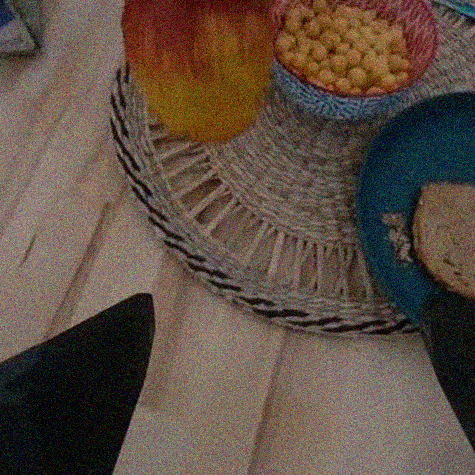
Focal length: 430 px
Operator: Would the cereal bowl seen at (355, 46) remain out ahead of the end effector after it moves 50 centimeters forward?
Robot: No
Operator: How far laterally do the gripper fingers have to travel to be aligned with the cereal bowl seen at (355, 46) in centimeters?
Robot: Something like 5.8 centimeters to the right.
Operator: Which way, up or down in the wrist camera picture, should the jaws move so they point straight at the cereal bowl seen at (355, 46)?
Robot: Shift up.
